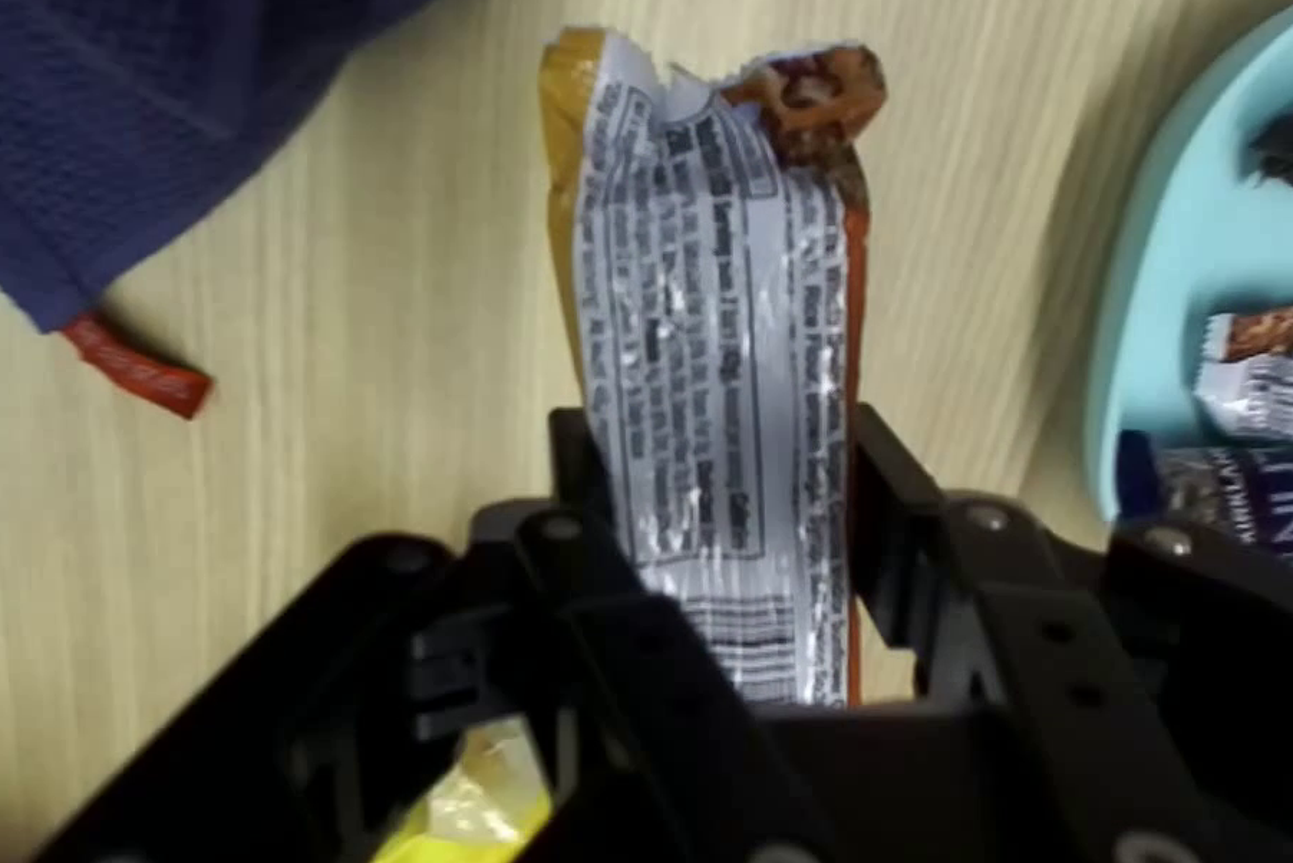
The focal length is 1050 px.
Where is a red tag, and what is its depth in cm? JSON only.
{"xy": [148, 374], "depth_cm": 28.2}
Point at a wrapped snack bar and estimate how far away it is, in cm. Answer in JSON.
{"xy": [715, 287], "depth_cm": 14.3}
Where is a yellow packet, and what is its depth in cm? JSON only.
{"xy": [457, 839], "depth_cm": 27.0}
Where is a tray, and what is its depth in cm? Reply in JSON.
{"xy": [1153, 243], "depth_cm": 26.7}
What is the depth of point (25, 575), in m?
0.316
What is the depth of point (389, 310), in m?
0.287
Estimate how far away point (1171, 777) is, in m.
0.077
